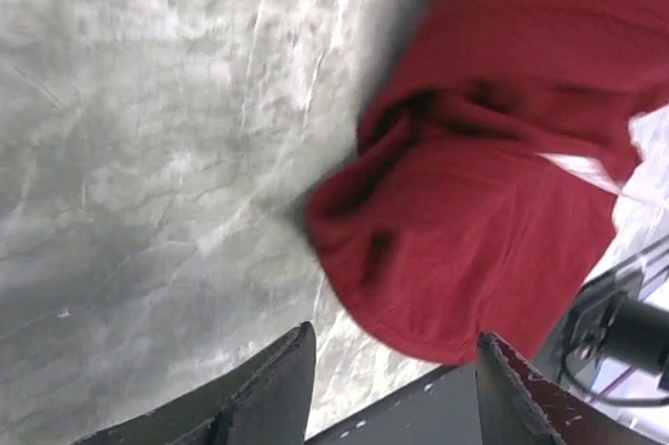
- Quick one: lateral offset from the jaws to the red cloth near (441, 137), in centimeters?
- 1.4 cm to the right.
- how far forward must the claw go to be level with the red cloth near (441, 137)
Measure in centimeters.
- 7.6 cm.
